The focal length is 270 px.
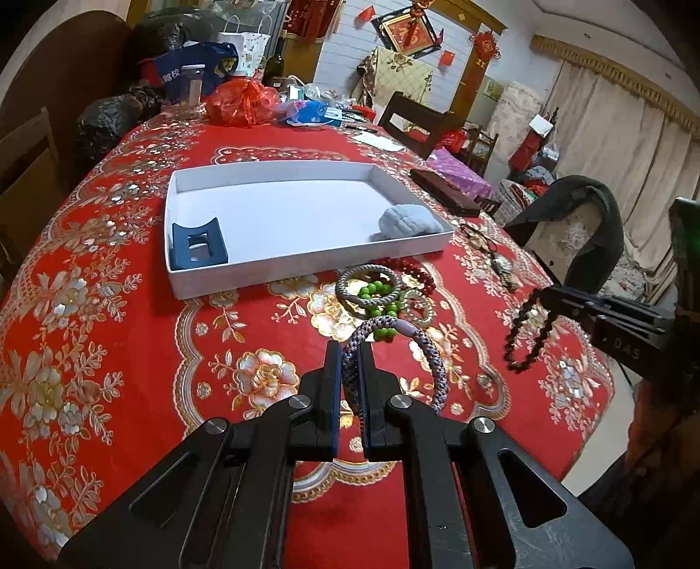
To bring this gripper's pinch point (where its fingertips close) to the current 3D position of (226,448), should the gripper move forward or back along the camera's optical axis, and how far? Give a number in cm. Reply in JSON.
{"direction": "back", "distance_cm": 7.5}

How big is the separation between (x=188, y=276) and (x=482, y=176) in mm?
3806

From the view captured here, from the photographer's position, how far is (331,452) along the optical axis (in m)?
0.06

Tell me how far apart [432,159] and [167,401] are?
245.2cm

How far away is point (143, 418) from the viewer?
12.8cm

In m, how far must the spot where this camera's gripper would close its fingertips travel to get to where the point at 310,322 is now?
0.10

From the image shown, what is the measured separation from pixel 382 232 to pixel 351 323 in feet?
0.46

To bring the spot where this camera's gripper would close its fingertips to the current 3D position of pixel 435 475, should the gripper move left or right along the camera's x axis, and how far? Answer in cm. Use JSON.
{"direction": "right", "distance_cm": 2.0}

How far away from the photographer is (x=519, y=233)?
48.78 inches

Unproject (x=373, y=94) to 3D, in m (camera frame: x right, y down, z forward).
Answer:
(0.296, -2.049, 2.334)

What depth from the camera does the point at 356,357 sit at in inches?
4.36

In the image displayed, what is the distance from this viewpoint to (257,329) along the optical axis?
0.21m

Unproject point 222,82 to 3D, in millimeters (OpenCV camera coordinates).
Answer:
(-423, -695, 651)

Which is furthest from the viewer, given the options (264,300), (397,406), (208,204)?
(208,204)

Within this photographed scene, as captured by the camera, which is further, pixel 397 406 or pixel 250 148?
pixel 250 148

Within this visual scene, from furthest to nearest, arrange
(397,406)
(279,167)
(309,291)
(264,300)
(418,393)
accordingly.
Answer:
1. (279,167)
2. (309,291)
3. (264,300)
4. (418,393)
5. (397,406)

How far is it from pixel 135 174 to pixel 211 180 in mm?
175

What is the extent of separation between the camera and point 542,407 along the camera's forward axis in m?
0.21

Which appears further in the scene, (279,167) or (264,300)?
(279,167)

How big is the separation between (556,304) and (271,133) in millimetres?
668

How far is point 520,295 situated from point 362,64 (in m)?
2.88

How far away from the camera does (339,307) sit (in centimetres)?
24.4

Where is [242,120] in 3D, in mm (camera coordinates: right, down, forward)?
(-273, -437, 572)

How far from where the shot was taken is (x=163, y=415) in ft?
0.44

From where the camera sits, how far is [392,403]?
0.246 ft

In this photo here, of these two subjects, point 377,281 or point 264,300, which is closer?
point 264,300

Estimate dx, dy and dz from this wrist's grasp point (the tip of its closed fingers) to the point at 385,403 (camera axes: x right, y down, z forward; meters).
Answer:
(0.013, 0.001, -0.053)
